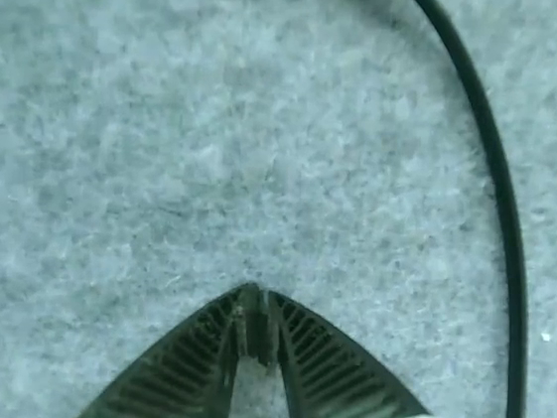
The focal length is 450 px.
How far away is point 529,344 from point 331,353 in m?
0.064

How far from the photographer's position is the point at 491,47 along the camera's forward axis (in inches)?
4.24

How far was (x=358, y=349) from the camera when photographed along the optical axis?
3.70 inches

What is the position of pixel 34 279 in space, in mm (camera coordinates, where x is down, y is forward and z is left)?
(18, 115, 61)

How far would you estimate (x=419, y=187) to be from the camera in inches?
4.44

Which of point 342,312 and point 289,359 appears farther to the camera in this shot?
point 342,312

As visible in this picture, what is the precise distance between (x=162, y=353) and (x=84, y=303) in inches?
1.41

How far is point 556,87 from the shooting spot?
109mm

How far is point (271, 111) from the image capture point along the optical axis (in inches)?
4.31

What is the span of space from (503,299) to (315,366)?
60 millimetres

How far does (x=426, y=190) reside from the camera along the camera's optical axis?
113 mm

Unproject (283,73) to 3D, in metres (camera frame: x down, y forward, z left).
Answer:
(-0.033, 0.108, -0.001)

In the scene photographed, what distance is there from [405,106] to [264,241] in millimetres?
49

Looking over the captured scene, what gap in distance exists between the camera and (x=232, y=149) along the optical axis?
0.111 meters

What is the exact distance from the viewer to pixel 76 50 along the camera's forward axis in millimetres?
108

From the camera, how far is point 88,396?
12.0 cm

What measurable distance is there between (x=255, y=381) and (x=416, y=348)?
0.145 ft

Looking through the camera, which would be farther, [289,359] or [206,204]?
[206,204]

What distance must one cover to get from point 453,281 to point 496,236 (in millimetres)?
16

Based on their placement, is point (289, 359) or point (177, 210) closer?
point (289, 359)

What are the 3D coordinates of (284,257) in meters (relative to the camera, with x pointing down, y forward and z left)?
(0.013, 0.115, -0.002)
